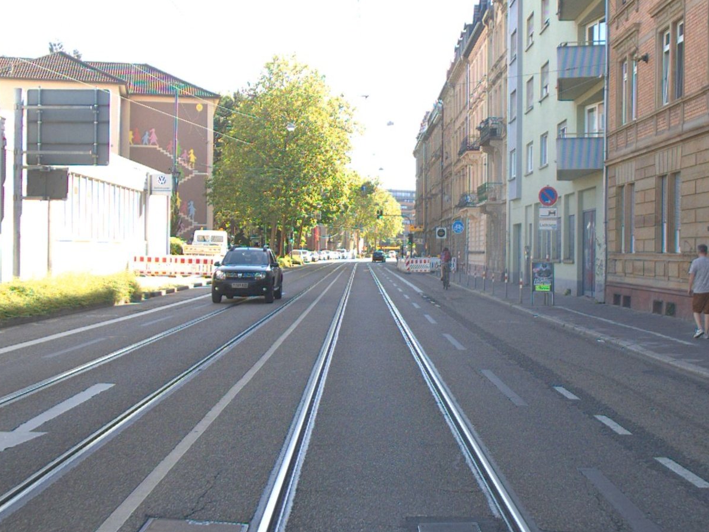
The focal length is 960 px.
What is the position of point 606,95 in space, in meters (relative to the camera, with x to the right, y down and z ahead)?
(7.76, -4.99, 29.37)

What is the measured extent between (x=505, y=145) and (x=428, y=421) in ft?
142

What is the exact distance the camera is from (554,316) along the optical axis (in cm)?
2388

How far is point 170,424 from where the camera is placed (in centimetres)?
837

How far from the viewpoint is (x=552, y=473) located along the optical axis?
267 inches

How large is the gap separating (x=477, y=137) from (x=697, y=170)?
42877mm

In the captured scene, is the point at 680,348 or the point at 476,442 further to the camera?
the point at 680,348

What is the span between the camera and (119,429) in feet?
26.7

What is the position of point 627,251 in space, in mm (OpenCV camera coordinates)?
(7849, -398, 27469)

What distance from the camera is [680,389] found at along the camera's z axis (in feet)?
37.5

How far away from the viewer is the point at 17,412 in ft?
29.0

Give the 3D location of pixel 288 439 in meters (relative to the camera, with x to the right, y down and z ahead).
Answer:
(-0.55, 1.38, 8.10)

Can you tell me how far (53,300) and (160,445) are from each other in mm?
16573

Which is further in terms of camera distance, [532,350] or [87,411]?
[532,350]

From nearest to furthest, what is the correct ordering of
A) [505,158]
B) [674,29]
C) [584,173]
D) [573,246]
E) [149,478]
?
[149,478], [674,29], [584,173], [573,246], [505,158]

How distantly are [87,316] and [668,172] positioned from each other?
569 inches

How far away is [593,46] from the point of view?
2959 centimetres

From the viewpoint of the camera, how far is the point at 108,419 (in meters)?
8.58

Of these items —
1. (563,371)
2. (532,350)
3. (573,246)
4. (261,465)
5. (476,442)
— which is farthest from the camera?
(573,246)

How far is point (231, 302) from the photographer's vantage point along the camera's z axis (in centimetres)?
2824

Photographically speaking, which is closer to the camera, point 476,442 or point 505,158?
point 476,442

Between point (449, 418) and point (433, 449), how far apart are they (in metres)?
1.35

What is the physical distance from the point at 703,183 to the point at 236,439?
16263 mm
